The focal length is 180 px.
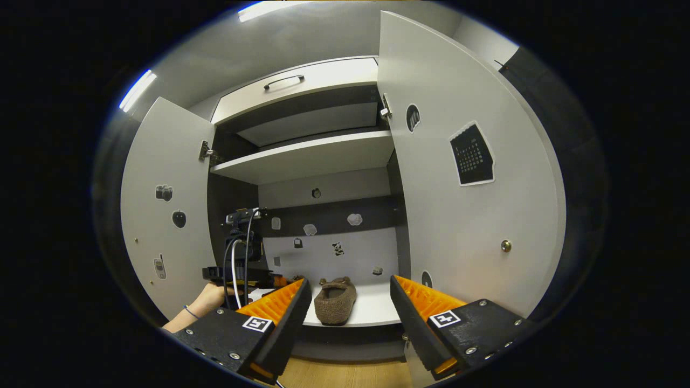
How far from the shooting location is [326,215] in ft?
1.966

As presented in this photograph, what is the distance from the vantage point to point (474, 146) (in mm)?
93

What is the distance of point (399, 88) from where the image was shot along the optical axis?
0.211 m

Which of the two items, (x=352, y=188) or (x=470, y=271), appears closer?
(x=470, y=271)

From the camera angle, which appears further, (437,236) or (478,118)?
(437,236)

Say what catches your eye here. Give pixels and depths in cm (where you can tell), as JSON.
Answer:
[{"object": "small knob", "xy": [505, 247]}, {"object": "drawer", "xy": [291, 86], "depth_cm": 37.4}]

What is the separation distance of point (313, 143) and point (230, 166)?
25.3 centimetres

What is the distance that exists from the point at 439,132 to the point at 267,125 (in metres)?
0.549

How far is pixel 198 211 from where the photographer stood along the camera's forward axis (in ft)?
1.053

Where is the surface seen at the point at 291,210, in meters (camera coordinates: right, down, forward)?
(-0.200, 0.053, 0.613)

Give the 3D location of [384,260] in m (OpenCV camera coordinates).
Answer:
(0.136, 0.249, 0.560)

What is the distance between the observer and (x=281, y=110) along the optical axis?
1.410 feet

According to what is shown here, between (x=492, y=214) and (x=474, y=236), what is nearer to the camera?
(x=492, y=214)

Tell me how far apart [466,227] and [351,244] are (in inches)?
19.44

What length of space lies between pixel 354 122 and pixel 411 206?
1.451 feet

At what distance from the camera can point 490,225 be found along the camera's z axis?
0.276 feet

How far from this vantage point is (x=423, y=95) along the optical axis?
0.483 feet

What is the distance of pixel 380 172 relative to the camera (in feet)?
1.976
